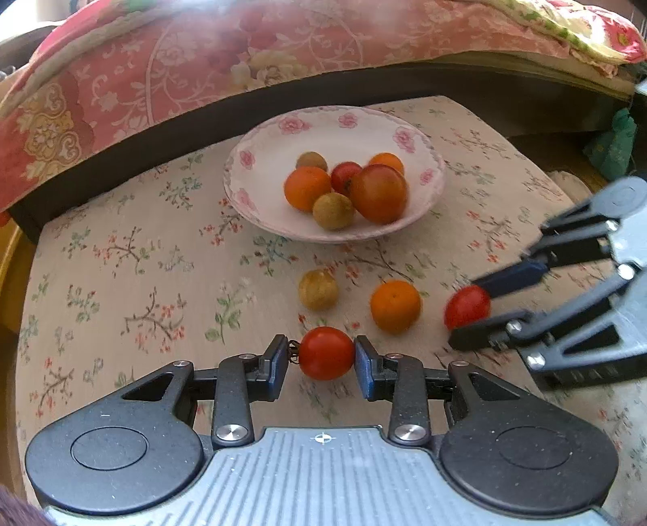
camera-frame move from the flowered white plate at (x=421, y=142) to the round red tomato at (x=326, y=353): 9 centimetres left, 15 centimetres down and 11 centimetres back
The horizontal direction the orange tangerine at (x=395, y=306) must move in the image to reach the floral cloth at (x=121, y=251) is left.
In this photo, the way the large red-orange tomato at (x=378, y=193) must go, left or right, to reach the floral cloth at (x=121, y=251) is left.
